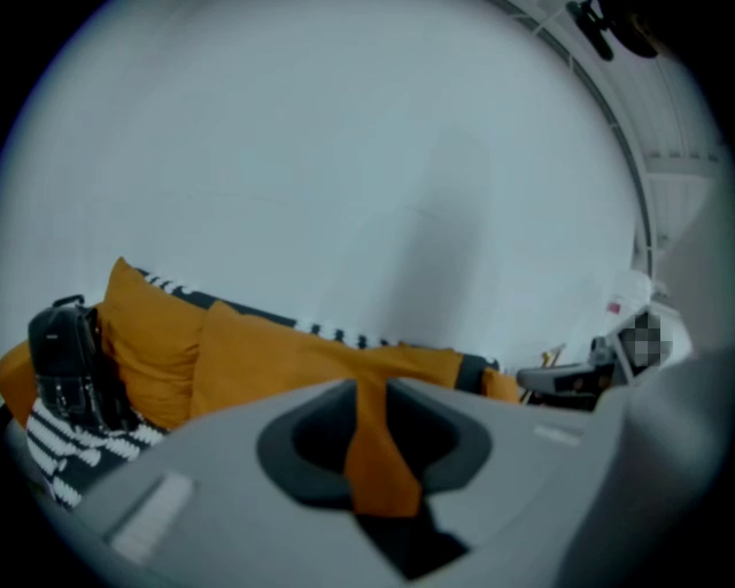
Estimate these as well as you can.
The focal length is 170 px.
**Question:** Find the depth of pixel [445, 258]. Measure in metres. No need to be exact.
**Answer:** 0.45 metres

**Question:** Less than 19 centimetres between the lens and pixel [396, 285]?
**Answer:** no

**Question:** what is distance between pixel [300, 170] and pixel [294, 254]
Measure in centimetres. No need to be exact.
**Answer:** 21 centimetres

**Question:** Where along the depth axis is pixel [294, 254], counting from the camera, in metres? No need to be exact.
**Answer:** 0.40 metres

